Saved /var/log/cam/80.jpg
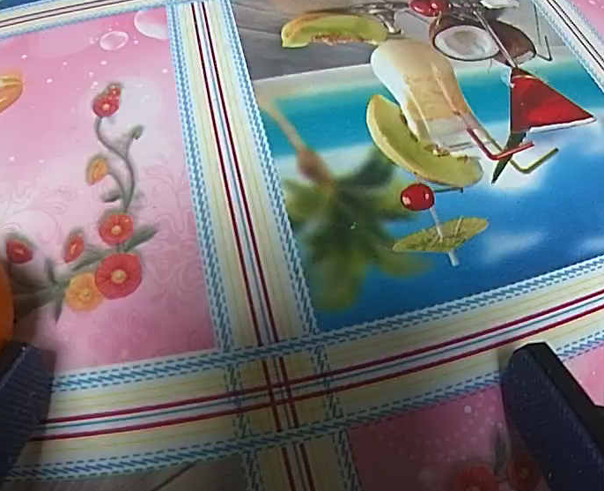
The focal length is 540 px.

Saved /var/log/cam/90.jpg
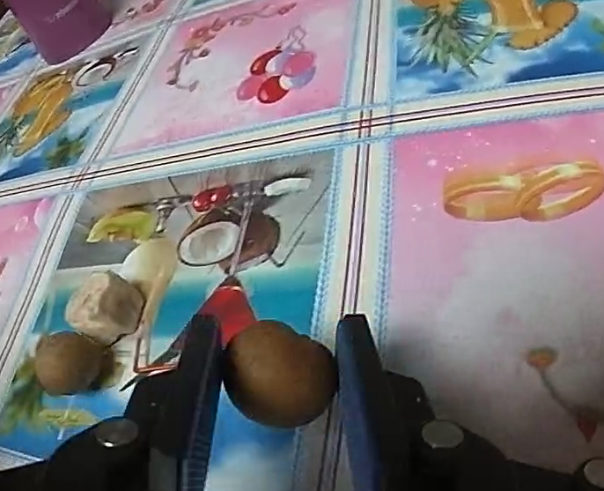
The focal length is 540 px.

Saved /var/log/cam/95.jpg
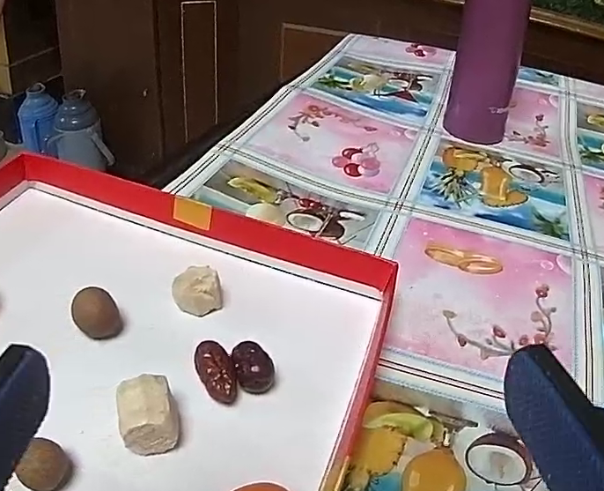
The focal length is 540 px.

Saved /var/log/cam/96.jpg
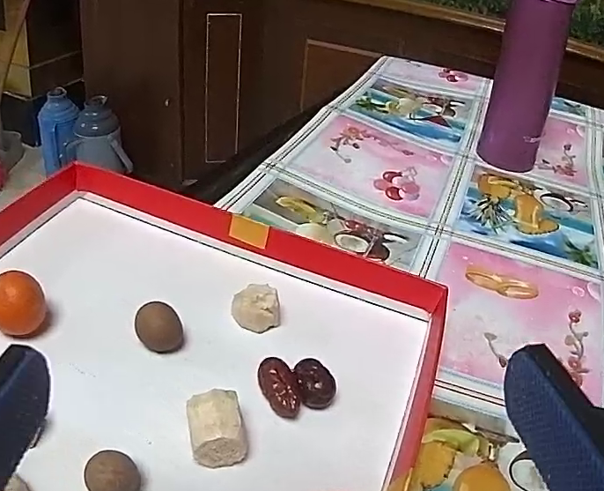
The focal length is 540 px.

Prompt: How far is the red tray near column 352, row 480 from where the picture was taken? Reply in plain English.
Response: Depth: 22.5 centimeters.

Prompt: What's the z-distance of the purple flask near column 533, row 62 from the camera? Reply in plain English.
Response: 44.2 centimeters or so.

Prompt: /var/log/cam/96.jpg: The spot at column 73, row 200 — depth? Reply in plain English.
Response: Looks like 35.2 centimeters.

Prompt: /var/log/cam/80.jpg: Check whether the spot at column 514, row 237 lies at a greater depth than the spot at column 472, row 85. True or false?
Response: False

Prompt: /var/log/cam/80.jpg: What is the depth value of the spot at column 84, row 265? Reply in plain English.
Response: Approximately 12.4 centimeters.

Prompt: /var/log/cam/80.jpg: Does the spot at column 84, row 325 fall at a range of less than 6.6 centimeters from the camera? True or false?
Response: False

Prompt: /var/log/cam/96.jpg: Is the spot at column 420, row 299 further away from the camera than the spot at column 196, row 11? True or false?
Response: False

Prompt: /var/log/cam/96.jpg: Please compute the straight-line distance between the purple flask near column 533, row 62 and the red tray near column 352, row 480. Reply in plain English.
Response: It comes to 39.3 centimeters.

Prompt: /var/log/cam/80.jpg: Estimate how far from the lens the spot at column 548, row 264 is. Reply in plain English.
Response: The camera is 13.1 centimeters from the spot at column 548, row 264.

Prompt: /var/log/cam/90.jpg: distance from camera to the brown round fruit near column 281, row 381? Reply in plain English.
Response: It's 11.7 centimeters away.

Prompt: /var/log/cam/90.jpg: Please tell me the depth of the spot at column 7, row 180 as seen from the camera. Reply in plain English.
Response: 28.6 centimeters or so.

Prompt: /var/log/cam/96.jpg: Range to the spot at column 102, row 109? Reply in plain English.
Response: The depth is 151.9 centimeters.

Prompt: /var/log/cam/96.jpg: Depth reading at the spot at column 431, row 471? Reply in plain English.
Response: It's 23.7 centimeters away.

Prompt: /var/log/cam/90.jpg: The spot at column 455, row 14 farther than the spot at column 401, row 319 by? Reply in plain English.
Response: About 7.8 centimeters further away.

